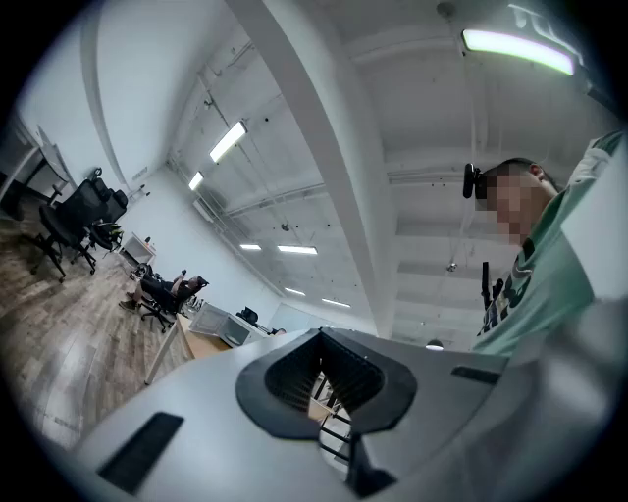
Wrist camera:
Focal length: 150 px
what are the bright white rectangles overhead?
ceiling lights

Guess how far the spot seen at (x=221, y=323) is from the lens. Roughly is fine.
about 1.2 m

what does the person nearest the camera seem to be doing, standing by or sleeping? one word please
standing

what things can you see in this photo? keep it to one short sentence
there's a person in a green shirt, some office chairs, a desk, ceiling lights, a wood-look floor and part of a gripper.

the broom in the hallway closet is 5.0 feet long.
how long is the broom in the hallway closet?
the broom is 5.0 feet long.

